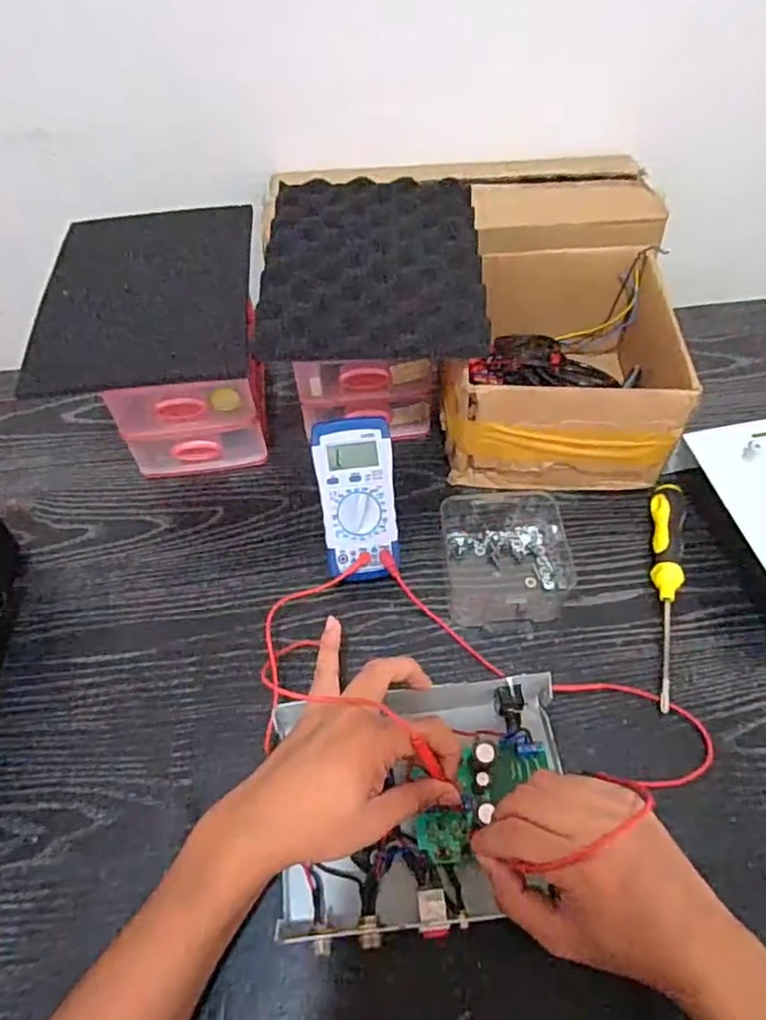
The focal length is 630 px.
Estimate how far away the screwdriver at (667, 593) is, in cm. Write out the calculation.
Opposite edges: (664, 482), (668, 713)
Actual size across the view: about 19.9 cm
Size in the image = sqrt((668 - 664)^2 + (713 - 482)^2) = 231 px
Distance = focal length * actual size / size in the image = 630 * 19.9 / 231 = 54.3 cm
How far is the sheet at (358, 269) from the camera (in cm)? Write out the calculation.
Opposite edges: (261, 271), (482, 269)
Actual size across the view: about 20.0 cm
Size in the image = sqrt((482 - 261)^2 + (271 - 269)^2) = 221 px
Distance = focal length * actual size / size in the image = 630 * 20.0 / 221 = 57.0 cm
